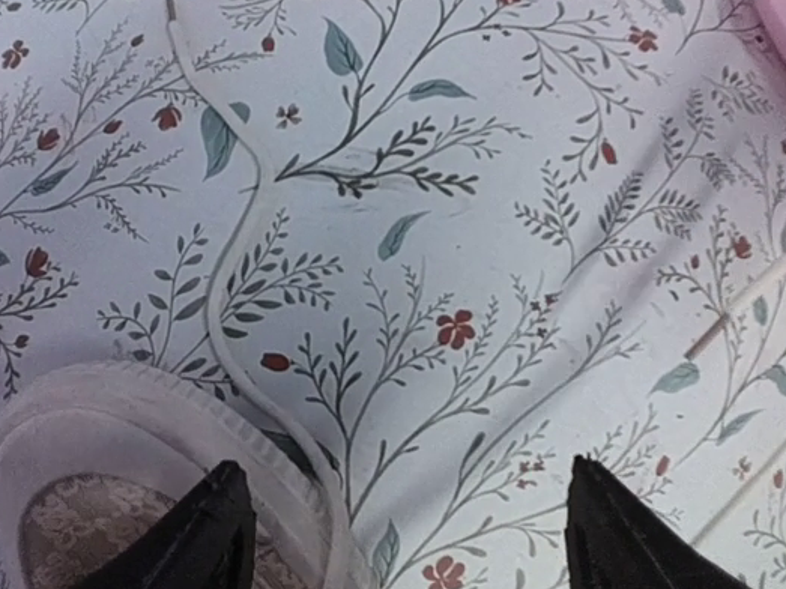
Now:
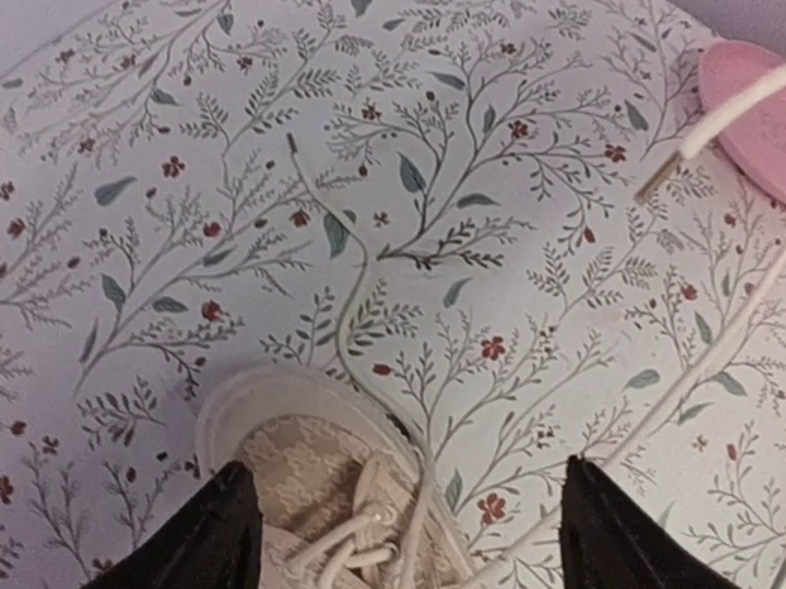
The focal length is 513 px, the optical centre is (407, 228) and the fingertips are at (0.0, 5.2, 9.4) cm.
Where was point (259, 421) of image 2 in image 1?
[48, 479]
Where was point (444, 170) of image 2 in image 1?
[391, 44]
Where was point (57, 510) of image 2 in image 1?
out of view
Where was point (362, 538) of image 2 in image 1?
out of view
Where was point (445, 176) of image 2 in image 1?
[393, 53]
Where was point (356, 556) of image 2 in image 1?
out of view
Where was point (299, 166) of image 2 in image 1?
[175, 39]
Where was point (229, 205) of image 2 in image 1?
[74, 102]
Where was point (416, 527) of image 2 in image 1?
out of view
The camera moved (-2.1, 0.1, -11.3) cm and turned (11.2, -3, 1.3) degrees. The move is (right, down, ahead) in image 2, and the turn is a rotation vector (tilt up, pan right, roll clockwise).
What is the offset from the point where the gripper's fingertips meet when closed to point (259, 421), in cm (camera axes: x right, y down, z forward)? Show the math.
Match in image 1: (48, 479)
Lens distortion: too large to triangulate
Depth by eye ≈ 20.0 cm
Right of the camera ≈ -6.3 cm
Down from the camera ≈ 8.1 cm
From the fingertips = (right, down, depth) − fingertips = (-6.3, 8.1, 20.0) − (0.0, 5.2, 9.4) = (-6.3, 2.9, 10.6) cm
Between the fingers? no
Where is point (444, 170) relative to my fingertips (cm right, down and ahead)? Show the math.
Match in image 1: (391, 44)
Lens distortion: small
Without the rotation = (391, 44) rotated by (-11.2, 3, -1.3) degrees = (415, 151)
Disparity in x = 415 − 444 = -29 px
Pixels from centre = 415 − 407 = 8 px
Depth = (focal length × move right − pixels from centre × move ahead) ÷ disparity = (513 × (-2.1) − 8 × (-11.3)) ÷ (-29) = (-1077.3 − (-90.4)) ÷ (-29) = -986.9 ÷ (-29) = 34.0 cm
Right of the camera = (x − centre x) × depth ÷ focal length = (444 − 407) × 34.0 ÷ 513 = 2.5 cm
Down from the camera = (y − centre y) × depth ÷ focal length = (170 − 228) × 34.0 ÷ 513 = -3.8 cm
From the fingertips = (right, down, depth) − fingertips = (2.5, -3.8, 34.0) − (0.0, 5.2, 9.4) = (2.5, -9.0, 24.6) cm
Between the fingers? no
